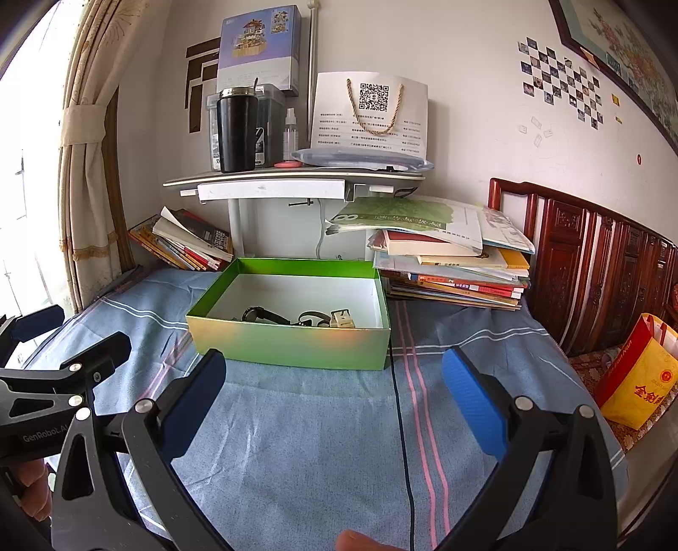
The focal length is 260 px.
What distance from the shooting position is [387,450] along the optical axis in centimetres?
22.5

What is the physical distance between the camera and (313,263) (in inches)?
19.18

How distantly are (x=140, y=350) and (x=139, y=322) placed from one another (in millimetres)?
101

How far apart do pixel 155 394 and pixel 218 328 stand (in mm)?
136

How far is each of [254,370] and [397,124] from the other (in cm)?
50.8

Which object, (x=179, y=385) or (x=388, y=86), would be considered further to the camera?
(x=388, y=86)

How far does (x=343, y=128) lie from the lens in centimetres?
46.6

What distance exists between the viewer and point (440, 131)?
0.549 meters

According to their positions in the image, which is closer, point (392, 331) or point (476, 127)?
point (392, 331)

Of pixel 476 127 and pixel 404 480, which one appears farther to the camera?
pixel 476 127

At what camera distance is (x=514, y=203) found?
0.597m

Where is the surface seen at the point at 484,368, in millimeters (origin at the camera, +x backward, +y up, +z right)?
(-318, -134, 216)

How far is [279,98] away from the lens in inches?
17.85

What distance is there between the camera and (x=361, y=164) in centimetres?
38.4

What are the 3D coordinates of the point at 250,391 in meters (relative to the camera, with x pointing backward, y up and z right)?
(-0.296, -0.147, -0.107)

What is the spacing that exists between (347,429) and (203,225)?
62.5 centimetres

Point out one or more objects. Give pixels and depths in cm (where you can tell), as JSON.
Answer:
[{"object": "open green box", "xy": [288, 343], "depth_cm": 31.9}, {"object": "black mug", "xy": [237, 127], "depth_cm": 37.3}, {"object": "wooden headboard", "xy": [593, 271]}, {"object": "small shelf", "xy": [293, 178], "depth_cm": 36.1}, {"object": "dark band", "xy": [314, 318]}, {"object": "black watch", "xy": [263, 316], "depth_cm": 42.4}]

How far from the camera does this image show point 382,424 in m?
0.258
